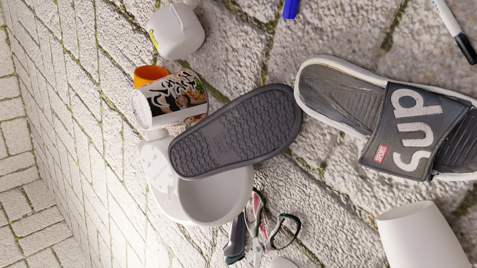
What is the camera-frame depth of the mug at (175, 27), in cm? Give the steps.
Edges: (162, 6), (188, 55)
Real size across the view ≈ 10.1 cm
Size in the image = √((188 - 162)² + (55 - 6)²) = 55 px
Focal length ≈ 340 px
Distance = focal length · real size / size in the image = 340 · 10.1 / 55 = 62.4 cm
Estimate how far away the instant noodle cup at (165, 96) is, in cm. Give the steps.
Edges: (135, 117), (205, 89)
Real size across the view ≈ 15.8 cm
Size in the image = √((205 - 135)² + (117 - 89)²) = 75 px
Distance = focal length · real size / size in the image = 340 · 15.8 / 75 = 71.6 cm
